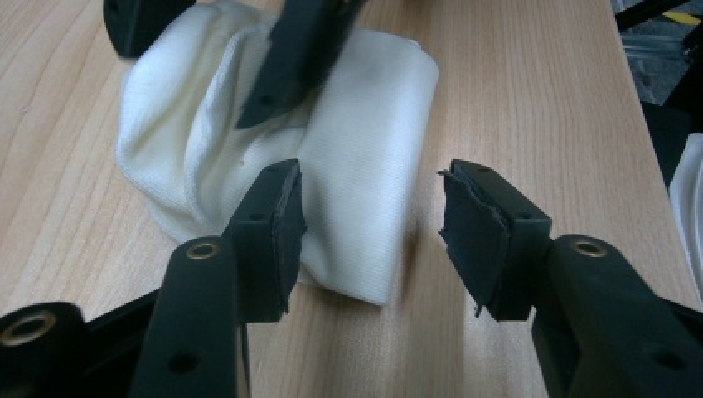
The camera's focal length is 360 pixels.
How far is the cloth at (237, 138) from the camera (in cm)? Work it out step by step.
Actual size ≈ 7.2 cm
Edges: (122, 114), (415, 176)
Size in the image = sqrt((415 - 122)^2 + (176 - 114)^2) = 299 px
Depth = focal length * actual size / size in the image = 360 * 7.2 / 299 = 8.7 cm
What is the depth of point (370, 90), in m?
0.099
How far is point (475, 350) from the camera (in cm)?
9.8
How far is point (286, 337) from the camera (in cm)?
9.9
